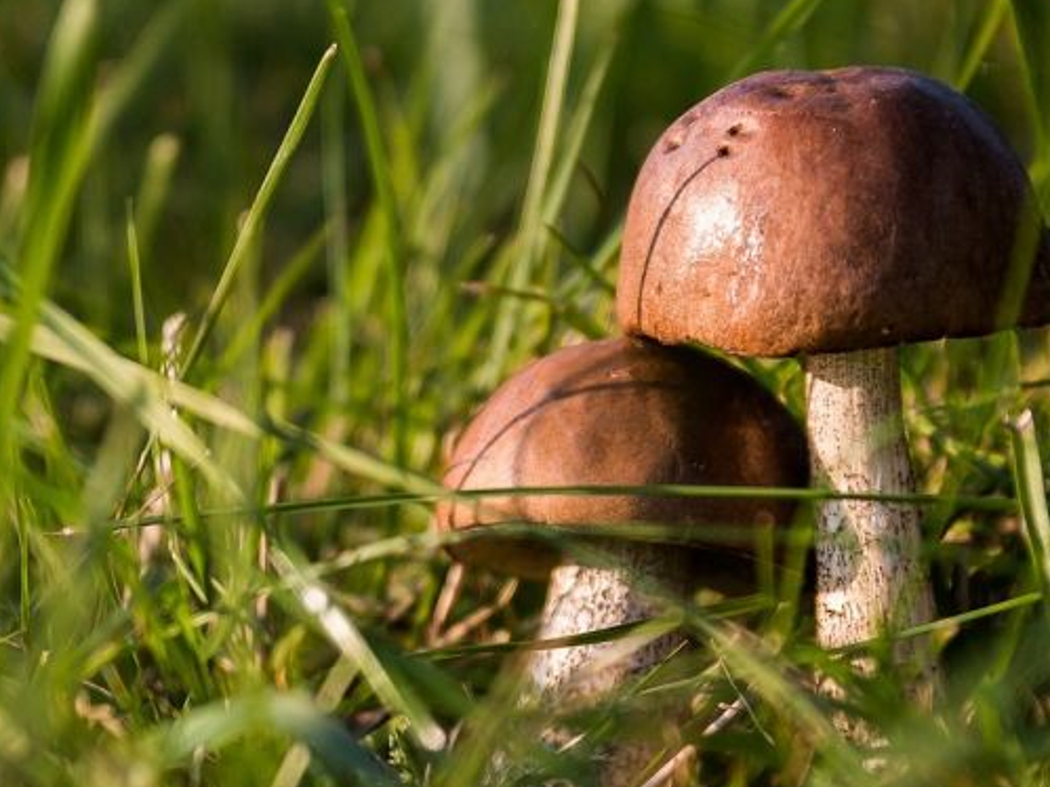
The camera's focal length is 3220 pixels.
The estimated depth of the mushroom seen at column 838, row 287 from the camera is 16.8 inches.
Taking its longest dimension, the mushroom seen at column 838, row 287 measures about 3.4 inches.
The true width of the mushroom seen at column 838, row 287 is 2.3 inches.
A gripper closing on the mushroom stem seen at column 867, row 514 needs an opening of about 0.6 inches.
